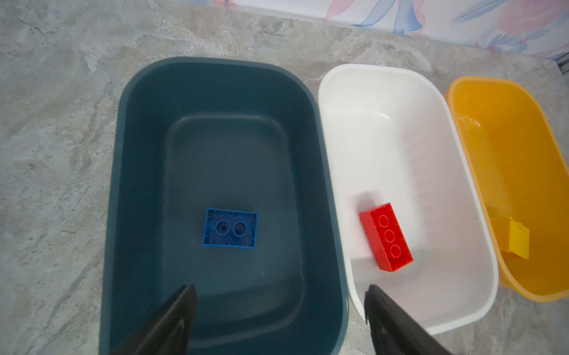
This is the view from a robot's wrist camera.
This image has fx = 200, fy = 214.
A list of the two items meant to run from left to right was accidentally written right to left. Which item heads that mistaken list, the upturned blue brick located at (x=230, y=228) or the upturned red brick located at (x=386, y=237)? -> The upturned red brick
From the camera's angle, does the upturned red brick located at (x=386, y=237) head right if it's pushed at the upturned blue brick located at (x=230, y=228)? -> No
